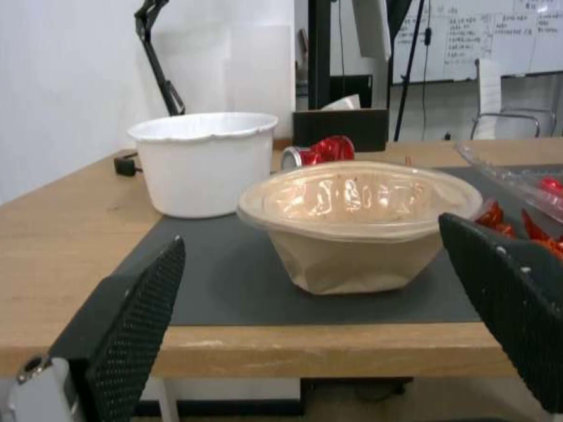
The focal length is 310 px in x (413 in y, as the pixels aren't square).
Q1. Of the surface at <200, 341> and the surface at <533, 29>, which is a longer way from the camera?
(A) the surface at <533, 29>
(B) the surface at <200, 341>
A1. (A)

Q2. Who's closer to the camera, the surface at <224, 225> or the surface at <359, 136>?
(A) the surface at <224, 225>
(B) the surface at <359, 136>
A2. (A)

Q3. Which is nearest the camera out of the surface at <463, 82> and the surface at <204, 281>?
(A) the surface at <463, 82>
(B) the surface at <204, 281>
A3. (B)

